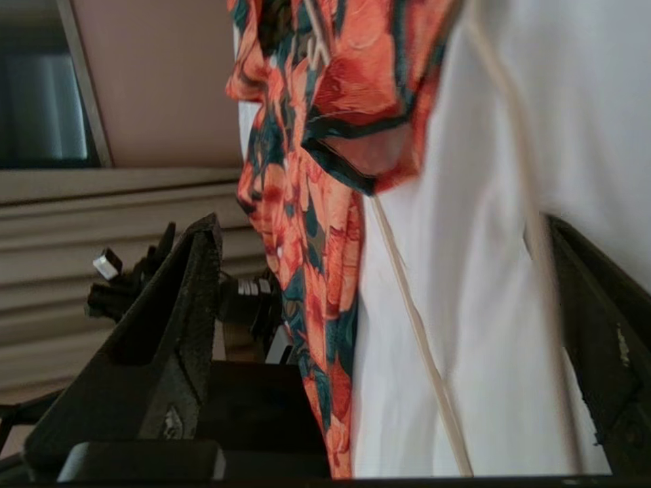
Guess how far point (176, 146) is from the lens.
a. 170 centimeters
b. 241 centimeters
a
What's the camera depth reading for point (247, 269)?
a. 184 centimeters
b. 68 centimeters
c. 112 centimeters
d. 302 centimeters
a
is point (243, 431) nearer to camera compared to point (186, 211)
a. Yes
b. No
a
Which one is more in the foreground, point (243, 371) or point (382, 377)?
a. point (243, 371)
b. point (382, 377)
b
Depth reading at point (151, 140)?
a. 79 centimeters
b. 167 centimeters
b
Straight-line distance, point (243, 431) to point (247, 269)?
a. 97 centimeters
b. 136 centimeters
b
